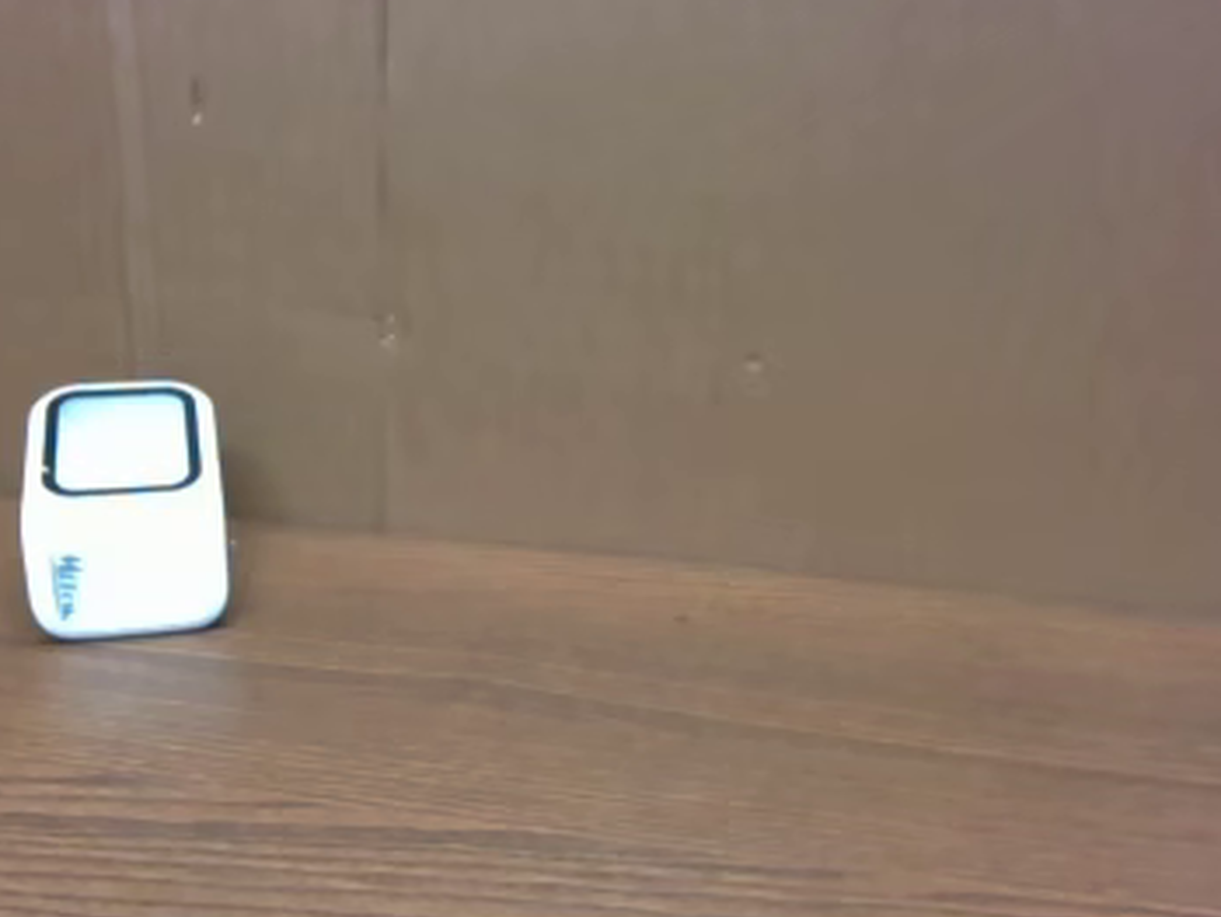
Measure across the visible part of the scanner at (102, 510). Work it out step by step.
Physical span ≈ 8.9 cm
Endpoints: (22, 517), (224, 501)
Span in the image = √((224 - 22)² + (517 - 501)²) = 203 px
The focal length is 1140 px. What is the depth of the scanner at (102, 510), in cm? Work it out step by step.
Depth = focal length · physical span / span in the image = 1140 · 8.9 / 203 = 50.0 cm
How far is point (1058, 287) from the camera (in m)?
0.543
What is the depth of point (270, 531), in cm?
65.1
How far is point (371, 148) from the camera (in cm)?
57.1
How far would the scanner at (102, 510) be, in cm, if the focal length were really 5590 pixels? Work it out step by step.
Depth = focal length · physical span / span in the image = 5590 · 8.9 / 203 = 245.1 cm
